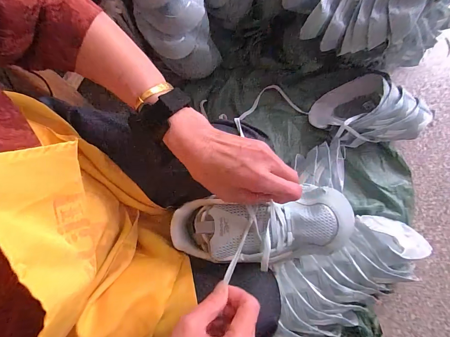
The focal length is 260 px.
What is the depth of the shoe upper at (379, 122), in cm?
74.4
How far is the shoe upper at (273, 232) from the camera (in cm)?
34.5
